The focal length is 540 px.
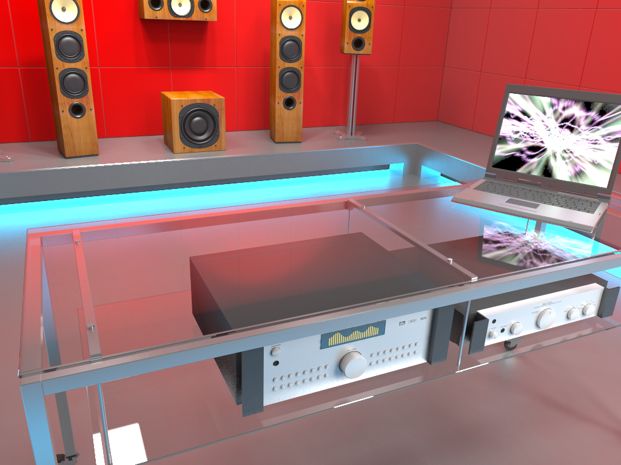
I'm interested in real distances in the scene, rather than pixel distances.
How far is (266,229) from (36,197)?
2700 millimetres

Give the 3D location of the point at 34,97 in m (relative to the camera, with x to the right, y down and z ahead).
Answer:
(-1.89, -0.93, 3.67)

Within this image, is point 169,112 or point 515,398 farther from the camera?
point 169,112

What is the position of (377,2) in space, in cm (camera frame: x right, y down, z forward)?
(56, -192, 448)

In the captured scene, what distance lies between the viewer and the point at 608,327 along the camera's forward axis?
49.8 inches

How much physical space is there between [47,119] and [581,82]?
3712mm

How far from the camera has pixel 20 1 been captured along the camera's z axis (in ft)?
11.3

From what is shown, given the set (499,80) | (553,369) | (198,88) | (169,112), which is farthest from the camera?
(499,80)

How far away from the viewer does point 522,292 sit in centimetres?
122

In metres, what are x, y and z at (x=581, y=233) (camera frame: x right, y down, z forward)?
(0.63, 0.00, 1.25)

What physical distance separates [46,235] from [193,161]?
2.42 meters

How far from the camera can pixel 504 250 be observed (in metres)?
1.14

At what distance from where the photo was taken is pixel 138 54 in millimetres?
3854

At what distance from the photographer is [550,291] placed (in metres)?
1.23

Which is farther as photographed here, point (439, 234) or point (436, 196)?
point (436, 196)

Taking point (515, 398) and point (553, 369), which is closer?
point (515, 398)

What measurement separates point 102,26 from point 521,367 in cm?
339

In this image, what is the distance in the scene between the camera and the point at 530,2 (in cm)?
401

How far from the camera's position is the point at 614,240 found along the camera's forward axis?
3.98 ft

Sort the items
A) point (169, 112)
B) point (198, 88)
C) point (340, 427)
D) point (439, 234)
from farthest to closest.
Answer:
point (198, 88), point (169, 112), point (340, 427), point (439, 234)

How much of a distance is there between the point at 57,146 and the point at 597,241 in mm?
3304

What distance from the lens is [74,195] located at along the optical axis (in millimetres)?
3446

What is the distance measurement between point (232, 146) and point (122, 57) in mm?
997
